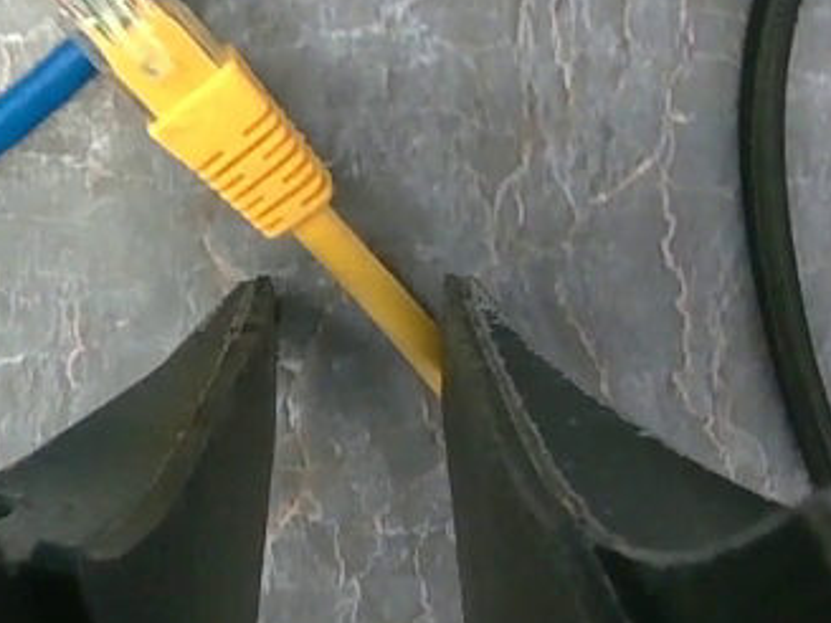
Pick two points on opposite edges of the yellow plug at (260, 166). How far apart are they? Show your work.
Real size ≈ 1.2 cm
Endpoints: (229, 201), (296, 128)
Size in pixels = √((296 - 229)² + (201 - 128)²) = 99 px
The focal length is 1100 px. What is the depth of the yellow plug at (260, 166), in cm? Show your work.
Depth = focal length · real size / size in pixels = 1100 · 1.2 / 99 = 13.3 cm
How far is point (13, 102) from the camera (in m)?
0.14
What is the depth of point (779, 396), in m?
0.16
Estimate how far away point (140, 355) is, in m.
0.15
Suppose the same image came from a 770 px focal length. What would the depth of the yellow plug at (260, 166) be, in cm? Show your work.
Depth = focal length · real size / size in pixels = 770 · 1.2 / 99 = 9.3 cm
